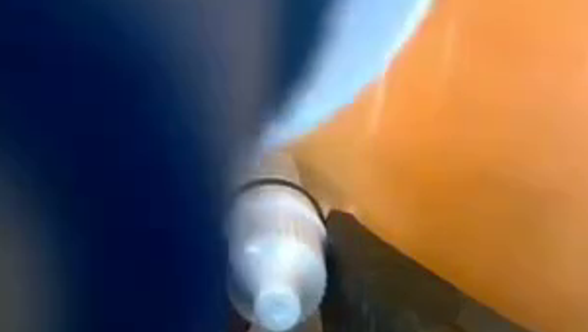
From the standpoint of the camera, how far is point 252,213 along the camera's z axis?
97mm

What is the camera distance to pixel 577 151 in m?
0.106

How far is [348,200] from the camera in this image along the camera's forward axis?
0.125m

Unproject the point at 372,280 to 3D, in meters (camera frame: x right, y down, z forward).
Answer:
(0.009, 0.014, 0.081)

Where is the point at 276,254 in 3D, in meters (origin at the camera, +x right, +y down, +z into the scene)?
(-0.003, 0.013, 0.091)

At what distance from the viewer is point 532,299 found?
0.117 meters

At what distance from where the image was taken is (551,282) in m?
0.115

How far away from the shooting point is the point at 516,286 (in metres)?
0.117

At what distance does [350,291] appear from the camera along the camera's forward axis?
0.086m

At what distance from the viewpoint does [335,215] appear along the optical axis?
103 millimetres

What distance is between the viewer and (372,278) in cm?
8.2

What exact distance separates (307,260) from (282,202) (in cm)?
1.1

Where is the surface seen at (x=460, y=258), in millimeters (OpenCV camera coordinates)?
(29, 16, 118)
